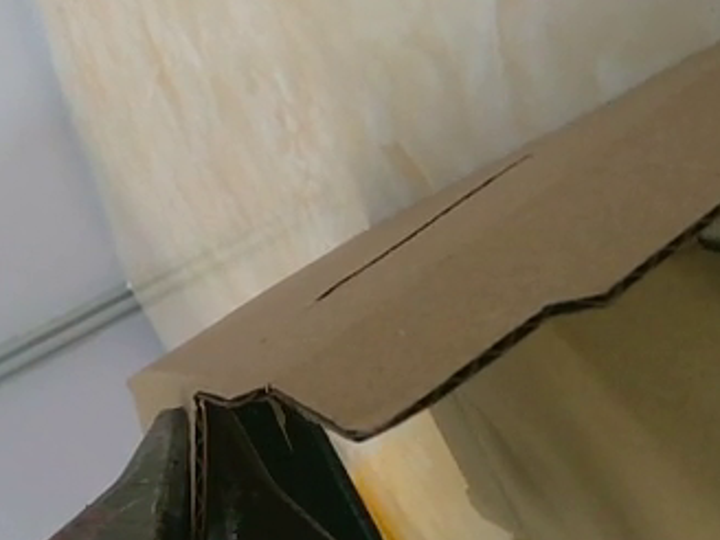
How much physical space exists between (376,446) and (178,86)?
0.18 meters

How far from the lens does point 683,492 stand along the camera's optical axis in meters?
0.17

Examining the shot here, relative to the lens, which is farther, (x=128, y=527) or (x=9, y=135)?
(x=9, y=135)

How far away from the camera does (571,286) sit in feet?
0.29

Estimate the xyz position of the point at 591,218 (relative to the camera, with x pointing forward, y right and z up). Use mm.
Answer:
(102, 26, 6)

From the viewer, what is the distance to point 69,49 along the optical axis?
0.58m

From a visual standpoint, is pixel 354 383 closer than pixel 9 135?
Yes

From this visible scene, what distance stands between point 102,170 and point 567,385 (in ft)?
1.97

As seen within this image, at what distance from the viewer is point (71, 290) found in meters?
0.94

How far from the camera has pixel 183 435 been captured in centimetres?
12.4

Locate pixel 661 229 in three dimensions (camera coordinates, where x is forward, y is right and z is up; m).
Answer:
(0.090, 0.029, 0.004)

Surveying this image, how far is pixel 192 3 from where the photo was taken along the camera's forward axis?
30.7 cm

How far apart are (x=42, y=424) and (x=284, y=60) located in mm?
784

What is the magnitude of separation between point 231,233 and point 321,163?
15.3cm

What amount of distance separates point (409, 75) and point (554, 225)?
3.99 inches

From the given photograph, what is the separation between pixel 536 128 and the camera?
6.62 inches

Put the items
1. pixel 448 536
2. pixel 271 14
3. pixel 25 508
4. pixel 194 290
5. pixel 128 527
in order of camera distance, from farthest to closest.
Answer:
pixel 25 508
pixel 194 290
pixel 448 536
pixel 271 14
pixel 128 527

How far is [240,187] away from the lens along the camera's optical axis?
36.5cm

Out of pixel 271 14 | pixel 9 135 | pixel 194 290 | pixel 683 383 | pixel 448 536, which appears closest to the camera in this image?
pixel 683 383

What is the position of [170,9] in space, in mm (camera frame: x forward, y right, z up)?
(335, -75, 102)

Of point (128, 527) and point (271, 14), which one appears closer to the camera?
point (128, 527)

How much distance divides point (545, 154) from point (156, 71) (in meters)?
0.29

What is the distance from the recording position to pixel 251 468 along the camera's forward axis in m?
0.11
